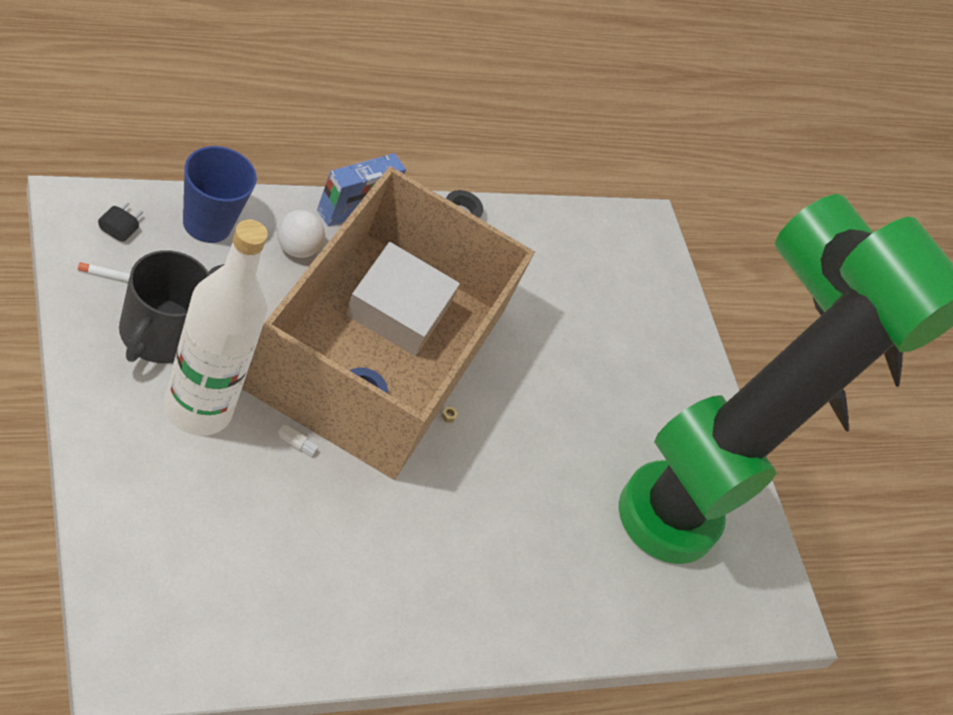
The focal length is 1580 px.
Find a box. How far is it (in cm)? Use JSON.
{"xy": [352, 187], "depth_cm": 190.0}
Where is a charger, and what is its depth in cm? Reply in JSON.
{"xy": [119, 222], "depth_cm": 181.9}
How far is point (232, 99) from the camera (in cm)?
333.4
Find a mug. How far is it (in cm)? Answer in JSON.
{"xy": [162, 292], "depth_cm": 178.7}
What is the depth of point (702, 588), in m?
1.80
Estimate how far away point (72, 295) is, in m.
1.77
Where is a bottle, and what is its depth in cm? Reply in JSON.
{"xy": [218, 339], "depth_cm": 157.6}
